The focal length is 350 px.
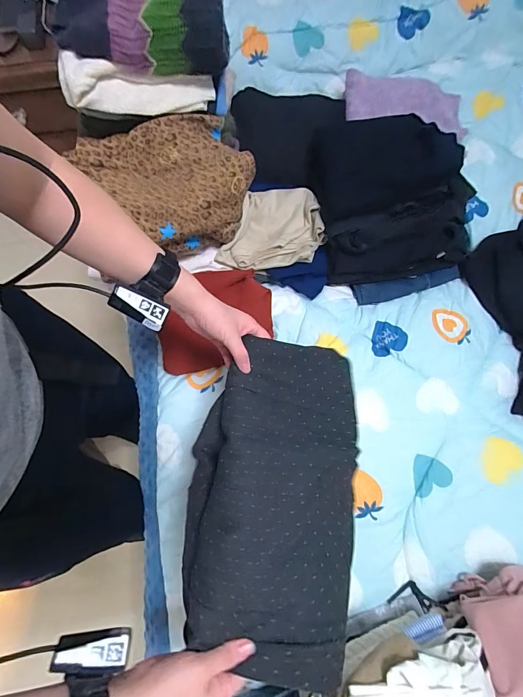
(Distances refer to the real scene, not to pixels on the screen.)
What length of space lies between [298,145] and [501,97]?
0.550 metres

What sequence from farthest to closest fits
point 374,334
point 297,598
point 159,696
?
1. point 374,334
2. point 297,598
3. point 159,696

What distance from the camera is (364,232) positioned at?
0.693m

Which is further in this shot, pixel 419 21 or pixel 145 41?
pixel 419 21

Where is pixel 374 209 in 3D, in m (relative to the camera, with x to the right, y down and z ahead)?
(0.223, -0.274, 0.687)

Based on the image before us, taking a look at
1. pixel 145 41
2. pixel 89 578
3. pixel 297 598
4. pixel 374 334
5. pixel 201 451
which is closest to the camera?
pixel 297 598

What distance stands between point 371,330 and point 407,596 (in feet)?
1.655

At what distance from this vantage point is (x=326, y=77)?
891 mm

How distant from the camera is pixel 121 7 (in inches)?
22.36

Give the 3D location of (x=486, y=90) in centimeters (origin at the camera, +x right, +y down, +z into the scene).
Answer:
(57.2, -65.6, 88.7)

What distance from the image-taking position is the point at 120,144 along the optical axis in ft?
2.127

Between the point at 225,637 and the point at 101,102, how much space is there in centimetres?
81.1

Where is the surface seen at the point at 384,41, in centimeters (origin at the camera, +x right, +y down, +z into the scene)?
(28.8, -72.0, 81.9)

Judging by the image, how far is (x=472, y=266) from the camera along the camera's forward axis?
2.573 feet

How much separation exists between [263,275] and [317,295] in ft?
0.431

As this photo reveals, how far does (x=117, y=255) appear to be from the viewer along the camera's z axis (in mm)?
391

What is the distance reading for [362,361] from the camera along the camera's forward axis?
2.441ft

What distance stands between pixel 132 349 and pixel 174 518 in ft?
1.182

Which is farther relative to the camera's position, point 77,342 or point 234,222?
point 234,222

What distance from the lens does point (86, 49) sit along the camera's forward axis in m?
0.573

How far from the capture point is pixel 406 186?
26.23 inches

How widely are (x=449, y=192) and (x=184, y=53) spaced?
20.34 inches

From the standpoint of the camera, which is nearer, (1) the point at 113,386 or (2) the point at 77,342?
(2) the point at 77,342
